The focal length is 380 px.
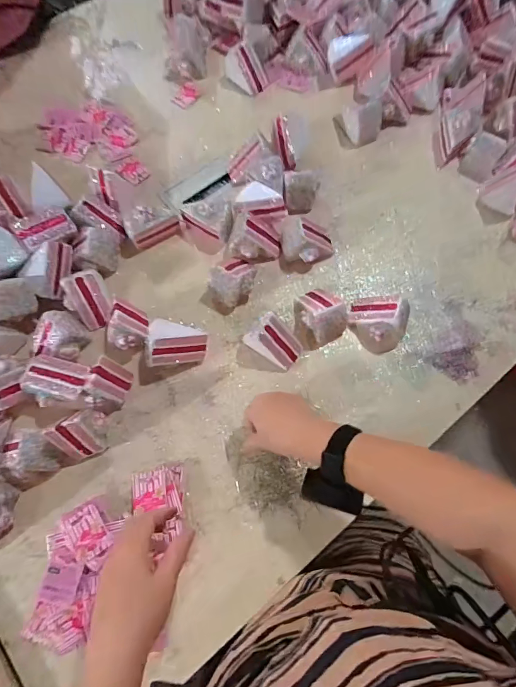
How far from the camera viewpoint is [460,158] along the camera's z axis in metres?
0.74

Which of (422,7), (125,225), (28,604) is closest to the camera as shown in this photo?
(28,604)

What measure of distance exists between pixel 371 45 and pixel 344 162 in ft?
0.81

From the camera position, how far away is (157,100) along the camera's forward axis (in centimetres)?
78.6

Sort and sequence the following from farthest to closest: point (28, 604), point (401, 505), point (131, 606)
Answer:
1. point (28, 604)
2. point (401, 505)
3. point (131, 606)

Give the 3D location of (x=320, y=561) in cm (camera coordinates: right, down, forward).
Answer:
(8.4, 29.3, 51.4)

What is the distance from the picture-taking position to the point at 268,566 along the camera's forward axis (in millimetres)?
512

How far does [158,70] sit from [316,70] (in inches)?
13.06

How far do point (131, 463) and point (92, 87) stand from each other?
2.507ft

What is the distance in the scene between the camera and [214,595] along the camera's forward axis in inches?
19.70

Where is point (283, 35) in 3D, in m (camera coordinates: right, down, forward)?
(0.053, -0.634, 0.787)

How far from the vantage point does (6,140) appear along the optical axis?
723 mm

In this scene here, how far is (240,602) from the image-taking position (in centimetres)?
49.8

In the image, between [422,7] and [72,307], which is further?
[422,7]

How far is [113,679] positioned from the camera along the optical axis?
292 mm

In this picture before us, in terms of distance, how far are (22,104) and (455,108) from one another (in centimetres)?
86.0

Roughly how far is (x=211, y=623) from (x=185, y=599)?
0.141ft

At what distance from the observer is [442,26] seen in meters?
0.79

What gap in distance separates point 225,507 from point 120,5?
42.69 inches

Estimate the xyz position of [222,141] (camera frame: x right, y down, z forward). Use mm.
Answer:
(-69, -397, 752)

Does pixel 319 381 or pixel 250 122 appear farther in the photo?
pixel 250 122

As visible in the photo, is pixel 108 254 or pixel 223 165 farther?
pixel 223 165

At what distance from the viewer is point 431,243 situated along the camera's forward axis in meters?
0.67
